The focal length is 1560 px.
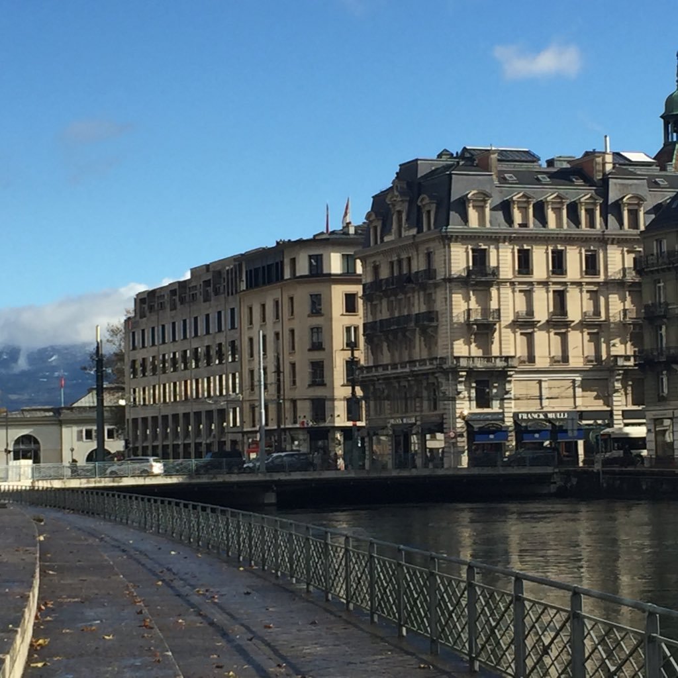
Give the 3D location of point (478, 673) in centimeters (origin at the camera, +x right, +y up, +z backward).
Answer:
(168, -403, -1881)

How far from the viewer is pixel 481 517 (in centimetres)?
7900

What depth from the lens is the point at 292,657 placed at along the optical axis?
19.8 m

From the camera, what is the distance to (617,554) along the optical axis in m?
52.7

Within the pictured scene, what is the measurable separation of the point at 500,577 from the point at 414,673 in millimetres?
22087

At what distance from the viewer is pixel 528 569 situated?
47.0m

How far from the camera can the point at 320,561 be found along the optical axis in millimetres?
27078

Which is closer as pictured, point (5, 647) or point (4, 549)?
point (5, 647)

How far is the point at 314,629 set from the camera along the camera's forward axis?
22.5 metres

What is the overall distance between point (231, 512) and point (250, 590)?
9.19 metres

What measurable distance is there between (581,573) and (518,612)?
29401 mm

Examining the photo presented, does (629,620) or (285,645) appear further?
(629,620)

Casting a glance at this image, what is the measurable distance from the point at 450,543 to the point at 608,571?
568 inches

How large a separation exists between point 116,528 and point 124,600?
25.1 metres

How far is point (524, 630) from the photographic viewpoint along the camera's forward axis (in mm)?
17500

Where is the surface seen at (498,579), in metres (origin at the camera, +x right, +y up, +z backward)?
(4.13, -6.22, -40.38)

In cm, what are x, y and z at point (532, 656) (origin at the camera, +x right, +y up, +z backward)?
(247, -406, -1998)

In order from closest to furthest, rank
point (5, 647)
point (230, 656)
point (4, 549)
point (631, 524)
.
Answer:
point (5, 647) → point (230, 656) → point (4, 549) → point (631, 524)

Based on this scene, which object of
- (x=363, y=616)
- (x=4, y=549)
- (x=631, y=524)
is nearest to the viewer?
(x=363, y=616)

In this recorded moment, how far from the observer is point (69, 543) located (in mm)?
40812

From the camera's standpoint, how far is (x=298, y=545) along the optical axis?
28984 millimetres

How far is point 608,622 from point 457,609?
184 inches

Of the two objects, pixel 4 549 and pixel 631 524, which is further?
pixel 631 524
